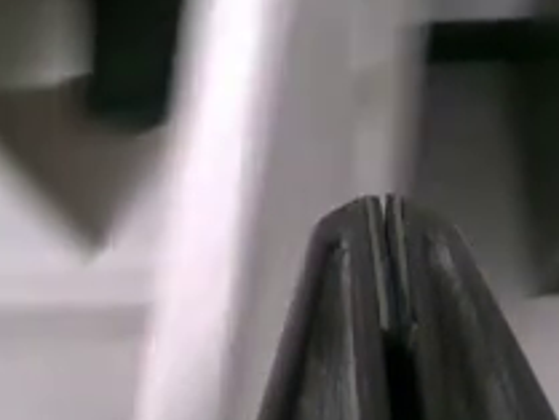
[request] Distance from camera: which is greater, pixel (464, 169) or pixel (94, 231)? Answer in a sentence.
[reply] Depth comparison of pixel (464, 169) and pixel (94, 231): the farther is pixel (464, 169).
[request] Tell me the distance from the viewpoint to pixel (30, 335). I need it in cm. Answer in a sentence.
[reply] Measured from the camera, pixel (30, 335) is 97.8 cm away.
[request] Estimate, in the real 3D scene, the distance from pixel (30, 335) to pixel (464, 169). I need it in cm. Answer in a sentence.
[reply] Measured in 3D, the distance from pixel (30, 335) to pixel (464, 169) is 52.8 cm.
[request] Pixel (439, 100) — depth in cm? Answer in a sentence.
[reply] Pixel (439, 100) appears at a camera distance of 104.7 cm.
